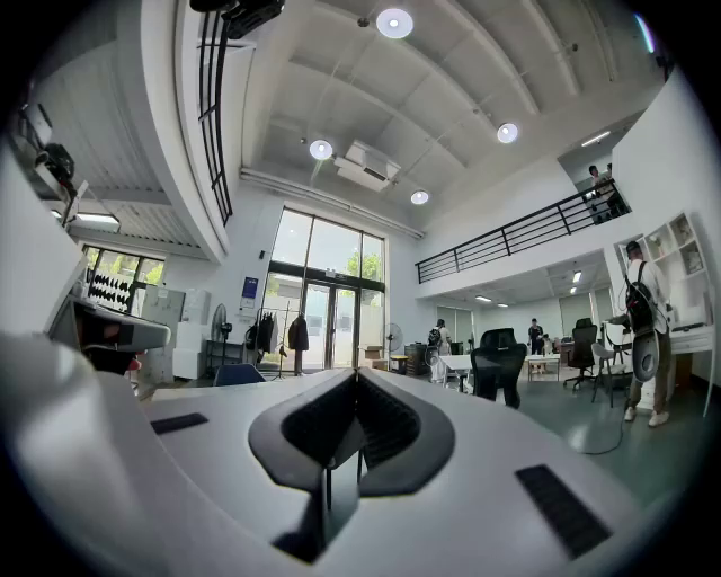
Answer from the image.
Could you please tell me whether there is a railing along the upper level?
Yes, a black railing runs along the upper level.
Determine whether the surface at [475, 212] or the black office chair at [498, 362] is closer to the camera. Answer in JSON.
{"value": "black office chair at [498, 362]"}
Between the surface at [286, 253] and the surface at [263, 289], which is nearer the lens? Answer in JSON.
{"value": "surface at [263, 289]"}
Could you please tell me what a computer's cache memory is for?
Cache memory keeps frequently used data close to the processor so it can be reached quickly.
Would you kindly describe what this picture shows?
A wide fisheye view shows a bright, high-ceilinged workspace with desks, chairs, tall glass doors, an upper level and several people, with a black gripper in the foreground.
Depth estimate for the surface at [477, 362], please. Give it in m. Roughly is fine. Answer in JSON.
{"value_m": 1.3}
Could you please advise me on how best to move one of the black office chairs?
Roll it gently by its backrest.
